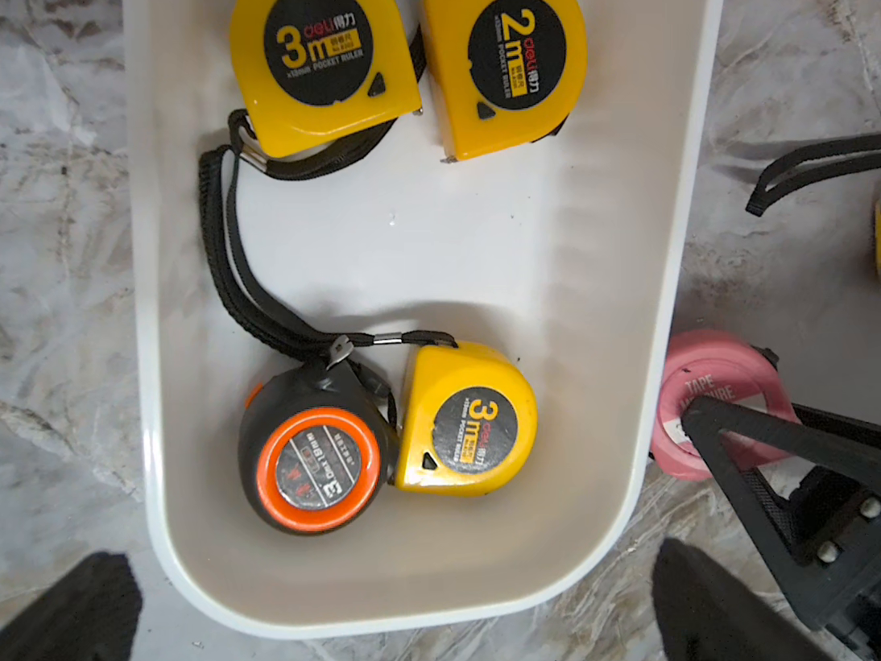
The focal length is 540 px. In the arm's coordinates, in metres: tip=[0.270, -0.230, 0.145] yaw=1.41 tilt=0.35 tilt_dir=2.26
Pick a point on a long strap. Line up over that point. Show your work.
Long strap: pixel (787, 174)
Where the gripper would land: (322, 335)
Offset right in the image ≈ 0.217 m
Offset up in the image ≈ 0.055 m
Image right, in the arm's axes = (cos(yaw), sin(yaw)) = (cos(1.41), sin(1.41)) = (0.160, 0.987)
Image up, in the arm's axes = (-sin(yaw), cos(yaw)) = (-0.987, 0.160)
Move = offset right × image right + offset up × image up = 0.217 × (0.160, 0.987) + 0.055 × (-0.987, 0.160) = (-0.020, 0.223) m
New position = tip + move = (0.270, -0.230) + (-0.020, 0.223) = (0.250, -0.007) m
Distance to move = √((-0.020)² + 0.223²) = 0.224 m
Lined up before moving (within 0.02 m)? 0.224 ≥ 0.02, so no
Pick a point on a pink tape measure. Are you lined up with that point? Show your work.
Pink tape measure: pixel (718, 368)
Where the gripper would land: (322, 335)
Offset right in the image ≈ 0.174 m
Offset up in the image ≈ -0.023 m
Image right, in the arm's axes = (cos(yaw), sin(yaw)) = (cos(1.41), sin(1.41)) = (0.160, 0.987)
Image up, in the arm's axes = (-sin(yaw), cos(yaw)) = (-0.987, 0.160)
Move = offset right × image right + offset up × image up = 0.174 × (0.160, 0.987) + (-0.023) × (-0.987, 0.160) = (0.051, 0.168) m
New position = tip + move = (0.270, -0.230) + (0.051, 0.168) = (0.321, -0.062) m
Distance to move = √(0.051² + 0.168²) = 0.176 m
Lined up (within 0.02 m)? 0.176 ≥ 0.02, so no
